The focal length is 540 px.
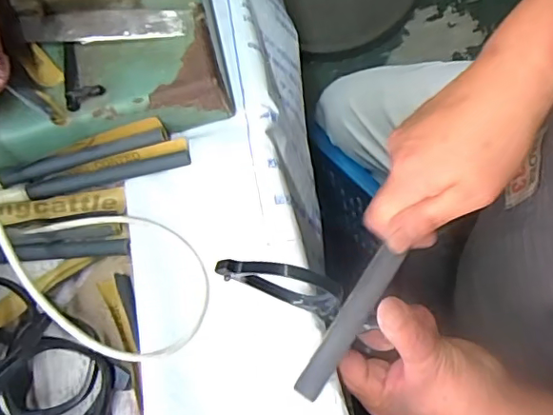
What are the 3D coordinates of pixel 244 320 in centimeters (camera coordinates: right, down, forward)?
(-1.8, 6.4, 30.8)

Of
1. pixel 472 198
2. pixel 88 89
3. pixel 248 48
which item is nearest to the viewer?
pixel 472 198

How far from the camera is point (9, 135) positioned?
1.102 feet

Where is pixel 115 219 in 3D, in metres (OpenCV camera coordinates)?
(-0.095, 0.008, 0.334)

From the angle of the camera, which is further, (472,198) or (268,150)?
(268,150)

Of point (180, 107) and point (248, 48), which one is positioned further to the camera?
point (248, 48)

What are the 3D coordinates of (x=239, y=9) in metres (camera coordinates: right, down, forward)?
(-0.025, -0.136, 0.388)

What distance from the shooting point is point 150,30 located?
33.8 centimetres

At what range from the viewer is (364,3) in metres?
1.228

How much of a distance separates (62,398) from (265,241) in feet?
0.467

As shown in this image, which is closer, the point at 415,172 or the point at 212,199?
the point at 415,172

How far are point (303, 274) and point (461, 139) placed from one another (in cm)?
10.2

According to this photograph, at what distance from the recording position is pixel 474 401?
0.952 ft

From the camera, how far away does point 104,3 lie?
35.4 cm

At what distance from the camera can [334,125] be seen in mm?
671

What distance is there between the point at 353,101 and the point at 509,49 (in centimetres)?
36.8

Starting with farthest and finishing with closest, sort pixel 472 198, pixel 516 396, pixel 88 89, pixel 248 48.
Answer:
pixel 248 48, pixel 88 89, pixel 516 396, pixel 472 198

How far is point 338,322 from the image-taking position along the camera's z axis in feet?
0.952

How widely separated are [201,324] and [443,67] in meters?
0.419

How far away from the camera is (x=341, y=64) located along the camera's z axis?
122.6 centimetres

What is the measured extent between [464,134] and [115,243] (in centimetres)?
20.8

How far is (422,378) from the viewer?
11.65 inches

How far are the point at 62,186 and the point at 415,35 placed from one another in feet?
3.480
